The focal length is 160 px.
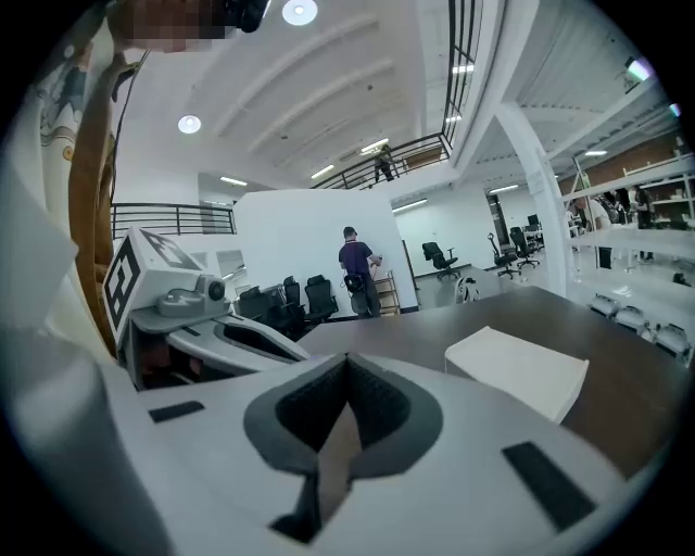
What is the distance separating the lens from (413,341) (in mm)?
536

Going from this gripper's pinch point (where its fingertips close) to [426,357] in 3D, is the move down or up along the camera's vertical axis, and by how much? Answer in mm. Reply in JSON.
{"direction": "down", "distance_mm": 192}

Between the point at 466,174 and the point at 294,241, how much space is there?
170.54 inches

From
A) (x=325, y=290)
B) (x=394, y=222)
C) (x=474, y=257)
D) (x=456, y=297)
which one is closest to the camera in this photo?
(x=456, y=297)

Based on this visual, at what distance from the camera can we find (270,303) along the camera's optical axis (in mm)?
2780

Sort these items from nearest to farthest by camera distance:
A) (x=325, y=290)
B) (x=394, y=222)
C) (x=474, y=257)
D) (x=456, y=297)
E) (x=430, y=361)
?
(x=430, y=361) < (x=456, y=297) < (x=394, y=222) < (x=325, y=290) < (x=474, y=257)

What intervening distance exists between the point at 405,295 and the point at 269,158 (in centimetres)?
723.5

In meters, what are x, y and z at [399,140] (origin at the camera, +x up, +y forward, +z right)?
(5.848, 5.784, 2.263)

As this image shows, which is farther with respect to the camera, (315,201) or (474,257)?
(474,257)

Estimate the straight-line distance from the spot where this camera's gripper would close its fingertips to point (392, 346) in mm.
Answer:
514

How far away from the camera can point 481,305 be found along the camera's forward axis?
23.19 inches

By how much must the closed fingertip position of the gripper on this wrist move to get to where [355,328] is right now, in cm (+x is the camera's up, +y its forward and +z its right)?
(-22.8, 72.2, 5.1)

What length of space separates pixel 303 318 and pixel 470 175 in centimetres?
622.8

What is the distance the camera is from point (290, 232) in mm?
3409

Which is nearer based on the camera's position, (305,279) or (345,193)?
(345,193)

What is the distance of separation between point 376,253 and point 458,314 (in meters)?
2.280

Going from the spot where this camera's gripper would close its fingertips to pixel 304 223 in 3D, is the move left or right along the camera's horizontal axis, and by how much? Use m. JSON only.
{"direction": "left", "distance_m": 0.873}

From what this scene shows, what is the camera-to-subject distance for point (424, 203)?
4.641 metres

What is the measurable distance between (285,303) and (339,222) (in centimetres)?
193.9

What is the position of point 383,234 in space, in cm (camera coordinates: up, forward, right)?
(70.0, 273.0, 63.1)

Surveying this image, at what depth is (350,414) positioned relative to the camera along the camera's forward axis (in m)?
0.303

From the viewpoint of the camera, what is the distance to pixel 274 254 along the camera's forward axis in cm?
364.8

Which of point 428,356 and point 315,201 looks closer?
point 428,356

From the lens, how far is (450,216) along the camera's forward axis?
443.3 centimetres

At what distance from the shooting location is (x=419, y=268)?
498.3cm

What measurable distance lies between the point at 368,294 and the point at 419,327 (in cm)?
179.4

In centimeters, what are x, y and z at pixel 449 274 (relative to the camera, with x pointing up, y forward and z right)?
(1.6, 432.4, 296.7)
